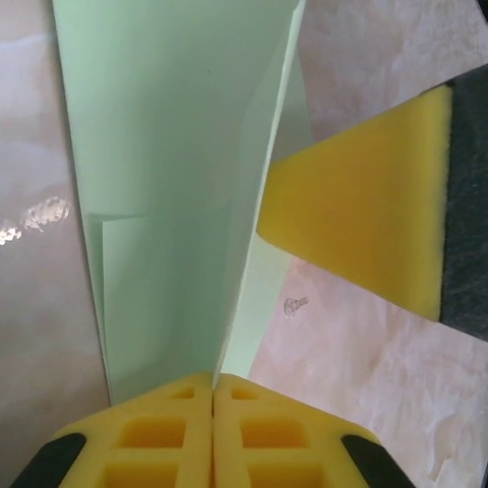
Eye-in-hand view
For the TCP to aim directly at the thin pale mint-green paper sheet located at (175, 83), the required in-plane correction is 1.1 centimetres left and 6.4 centimetres up.
